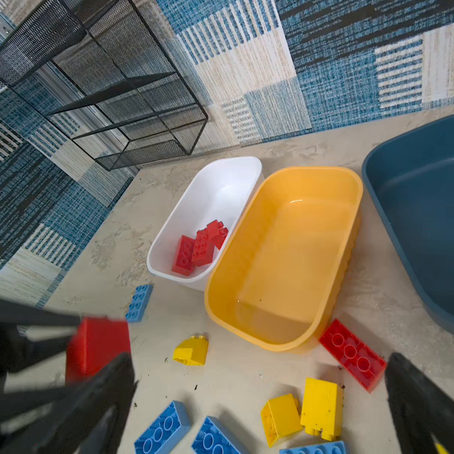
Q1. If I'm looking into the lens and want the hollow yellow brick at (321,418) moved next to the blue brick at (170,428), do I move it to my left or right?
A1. Right.

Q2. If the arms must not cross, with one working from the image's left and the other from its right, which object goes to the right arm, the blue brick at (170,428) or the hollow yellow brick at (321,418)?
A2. The hollow yellow brick.

